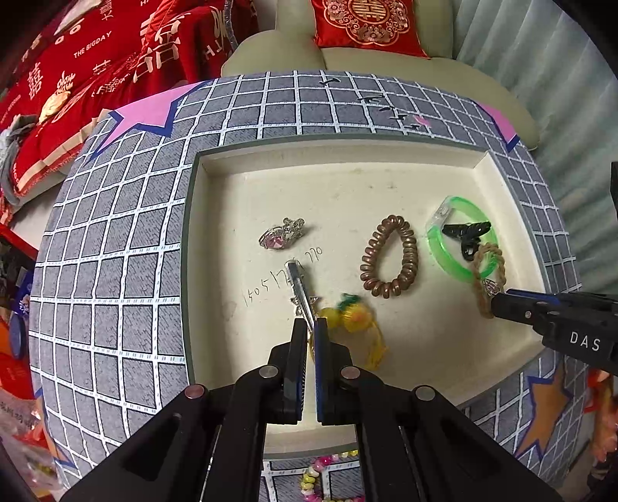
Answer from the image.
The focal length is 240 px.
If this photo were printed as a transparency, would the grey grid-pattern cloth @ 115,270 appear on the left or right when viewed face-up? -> left
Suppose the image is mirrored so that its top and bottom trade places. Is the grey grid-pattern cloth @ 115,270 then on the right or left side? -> left
